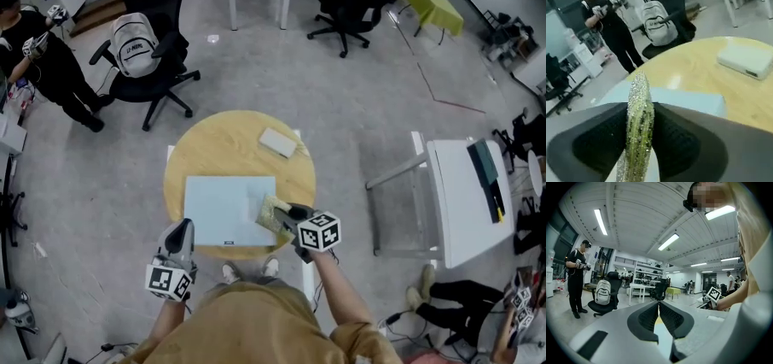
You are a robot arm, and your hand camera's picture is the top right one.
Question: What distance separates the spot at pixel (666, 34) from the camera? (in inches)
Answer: The camera is 50.8 inches from the spot at pixel (666, 34).

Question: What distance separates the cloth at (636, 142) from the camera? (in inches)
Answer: The camera is 4.1 inches from the cloth at (636, 142).

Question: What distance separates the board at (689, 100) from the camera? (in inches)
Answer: The camera is 11.0 inches from the board at (689, 100).

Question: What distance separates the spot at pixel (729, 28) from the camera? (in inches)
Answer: The camera is 72.7 inches from the spot at pixel (729, 28).

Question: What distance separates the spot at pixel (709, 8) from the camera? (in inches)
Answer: The camera is 110.3 inches from the spot at pixel (709, 8).

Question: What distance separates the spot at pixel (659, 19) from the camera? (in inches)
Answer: The camera is 47.8 inches from the spot at pixel (659, 19).

